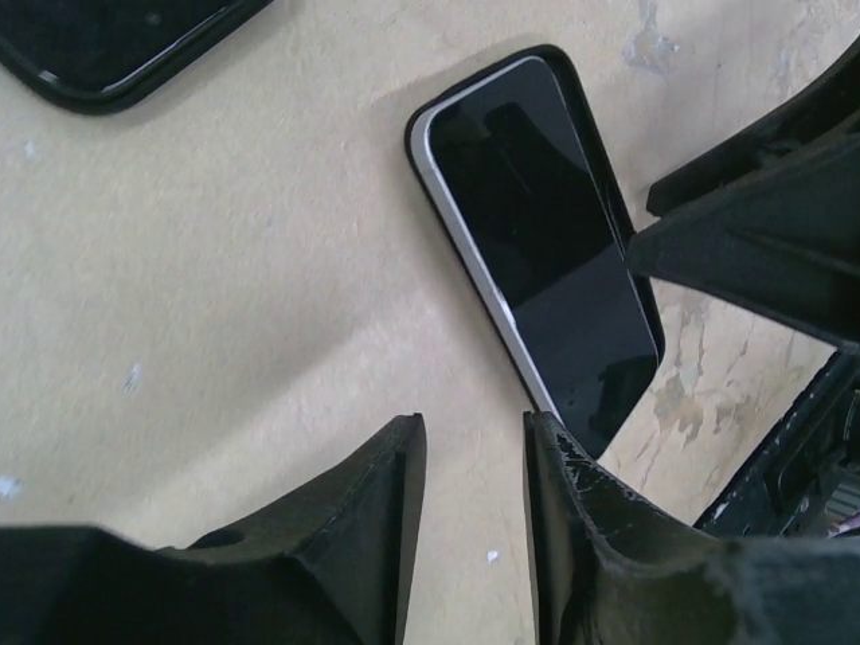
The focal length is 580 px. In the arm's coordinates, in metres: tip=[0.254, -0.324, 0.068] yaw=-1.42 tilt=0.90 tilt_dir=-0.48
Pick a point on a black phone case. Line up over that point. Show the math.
Black phone case: pixel (546, 53)
Where the gripper would land: (375, 381)
Offset right in the picture ≈ 0.062 m
Offset up in the picture ≈ 0.114 m
Picture right, in the arm's axes = (cos(yaw), sin(yaw)) = (cos(-1.42), sin(-1.42)) = (0.150, -0.989)
Picture up, in the arm's axes = (-sin(yaw), cos(yaw)) = (0.989, 0.150)
Move = offset right × picture right + offset up × picture up = 0.062 × (0.150, -0.989) + 0.114 × (0.989, 0.150) = (0.122, -0.044) m
Target = tip + move = (0.254, -0.324) + (0.122, -0.044) = (0.376, -0.368) m
Length of the move = √(0.122² + (-0.044)²) = 0.130 m
Lined up before the move (within 0.02 m)? 0.130 ≥ 0.02, so no
